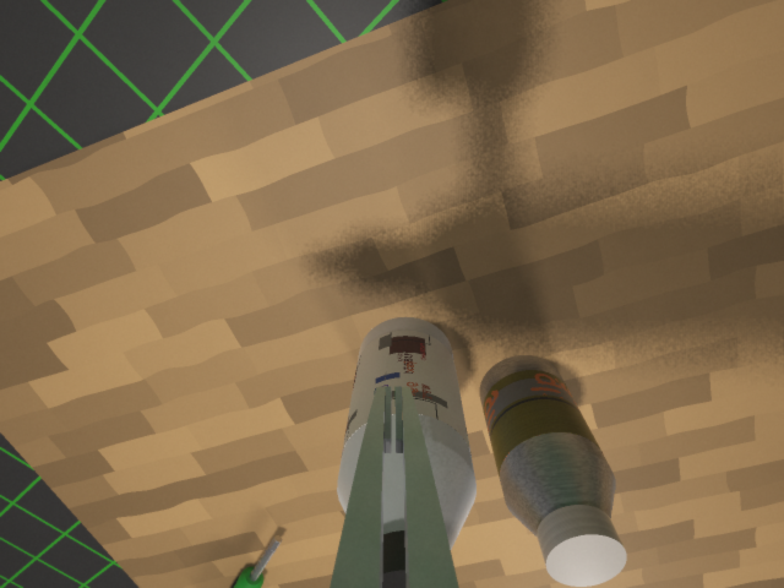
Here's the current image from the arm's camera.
Of the bottle at column 553, row 469 and the bottle at column 442, row 423, the manipulator's fingertips sit nearer to the bottle at column 442, row 423.
Of the surface at column 712, row 195 and the screwdriver at column 254, row 573, the manipulator's fingertips sit nearer to the surface at column 712, row 195.
Of the surface at column 414, row 343 and the surface at column 569, row 74, the manipulator's fingertips sit nearer to the surface at column 414, row 343.
